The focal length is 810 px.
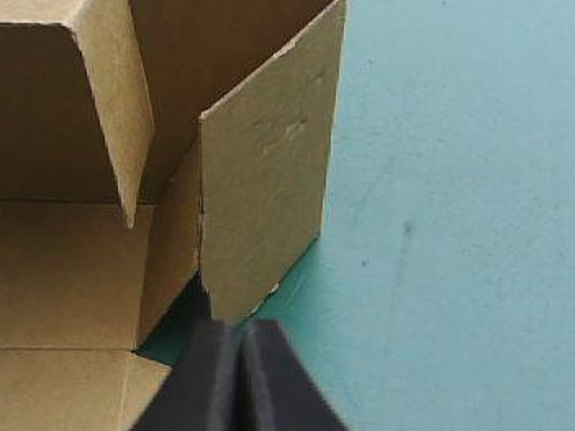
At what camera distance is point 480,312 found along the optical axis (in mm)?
458

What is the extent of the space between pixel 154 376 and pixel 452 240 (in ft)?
0.63

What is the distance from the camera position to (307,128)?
382mm

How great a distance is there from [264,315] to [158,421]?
0.36 metres

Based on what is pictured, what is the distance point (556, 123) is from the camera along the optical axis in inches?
21.44

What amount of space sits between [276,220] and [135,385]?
109mm

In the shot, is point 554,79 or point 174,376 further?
point 554,79

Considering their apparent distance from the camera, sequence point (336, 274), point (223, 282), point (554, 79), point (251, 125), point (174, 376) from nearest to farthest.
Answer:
point (174, 376) → point (251, 125) → point (223, 282) → point (336, 274) → point (554, 79)

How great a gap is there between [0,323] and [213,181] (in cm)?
16.3

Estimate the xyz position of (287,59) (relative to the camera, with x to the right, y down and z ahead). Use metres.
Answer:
(0.000, -0.063, 0.327)

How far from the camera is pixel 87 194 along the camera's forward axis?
46.0 centimetres

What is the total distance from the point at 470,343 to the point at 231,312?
0.422ft

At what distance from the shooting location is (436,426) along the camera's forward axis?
0.42 meters

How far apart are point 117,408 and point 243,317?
0.09 metres

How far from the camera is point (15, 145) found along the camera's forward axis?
403mm

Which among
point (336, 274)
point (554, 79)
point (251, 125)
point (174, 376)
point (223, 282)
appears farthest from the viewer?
point (554, 79)

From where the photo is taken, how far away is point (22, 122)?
15.14 inches

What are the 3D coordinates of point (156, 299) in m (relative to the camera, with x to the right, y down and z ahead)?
(-0.068, 0.044, 0.421)

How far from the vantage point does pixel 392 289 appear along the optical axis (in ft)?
1.52

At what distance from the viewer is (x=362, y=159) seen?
52.0 cm

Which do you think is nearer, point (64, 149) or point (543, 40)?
point (64, 149)

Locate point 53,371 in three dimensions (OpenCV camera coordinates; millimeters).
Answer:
(-117, 78, 404)

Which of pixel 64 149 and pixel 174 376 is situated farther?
pixel 64 149
